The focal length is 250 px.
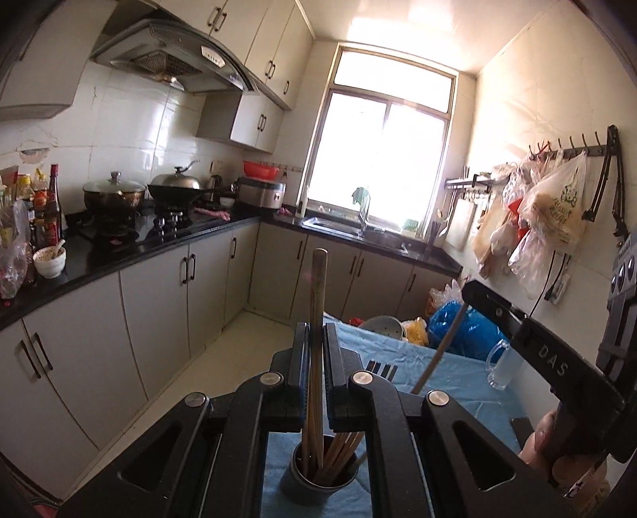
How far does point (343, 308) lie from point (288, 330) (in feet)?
1.486

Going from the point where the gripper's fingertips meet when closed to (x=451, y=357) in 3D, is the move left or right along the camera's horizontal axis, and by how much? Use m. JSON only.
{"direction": "right", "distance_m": 0.434}

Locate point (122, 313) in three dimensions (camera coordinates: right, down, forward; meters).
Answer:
(-0.672, 0.162, 0.639)

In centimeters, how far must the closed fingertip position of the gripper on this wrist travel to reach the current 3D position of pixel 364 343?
56.9

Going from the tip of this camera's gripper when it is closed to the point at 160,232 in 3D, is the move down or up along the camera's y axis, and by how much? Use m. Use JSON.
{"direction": "up", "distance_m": 0.183}

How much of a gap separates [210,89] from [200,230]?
86.2 cm

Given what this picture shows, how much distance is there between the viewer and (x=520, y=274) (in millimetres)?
685

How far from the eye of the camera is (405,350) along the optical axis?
65.7 centimetres

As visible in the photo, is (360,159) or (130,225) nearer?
(130,225)

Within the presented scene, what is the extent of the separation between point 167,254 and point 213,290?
0.502 metres

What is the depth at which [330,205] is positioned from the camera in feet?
7.173

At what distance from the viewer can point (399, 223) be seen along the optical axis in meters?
2.072

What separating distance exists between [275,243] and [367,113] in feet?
4.766

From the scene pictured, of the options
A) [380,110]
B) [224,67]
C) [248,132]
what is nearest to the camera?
[224,67]

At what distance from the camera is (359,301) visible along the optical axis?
66.46 inches

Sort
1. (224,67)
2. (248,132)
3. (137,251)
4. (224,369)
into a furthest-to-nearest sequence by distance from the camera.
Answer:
(248,132) → (224,369) → (224,67) → (137,251)

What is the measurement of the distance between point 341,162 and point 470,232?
1.262 metres

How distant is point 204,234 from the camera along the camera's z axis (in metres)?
1.052

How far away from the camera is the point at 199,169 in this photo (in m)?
1.565

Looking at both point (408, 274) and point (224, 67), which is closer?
point (224, 67)

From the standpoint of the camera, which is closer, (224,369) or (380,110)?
(224,369)

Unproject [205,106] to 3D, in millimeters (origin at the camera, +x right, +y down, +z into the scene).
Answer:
(-769, -1101, 1298)

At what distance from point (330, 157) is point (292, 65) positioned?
93.2 centimetres

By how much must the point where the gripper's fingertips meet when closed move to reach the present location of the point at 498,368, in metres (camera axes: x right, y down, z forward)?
(0.555, 0.277, 0.415)

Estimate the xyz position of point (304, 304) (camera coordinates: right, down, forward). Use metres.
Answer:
(-0.090, 0.280, 1.793)

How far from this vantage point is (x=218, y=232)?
1.168 metres

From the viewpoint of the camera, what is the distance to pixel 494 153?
3.865 ft
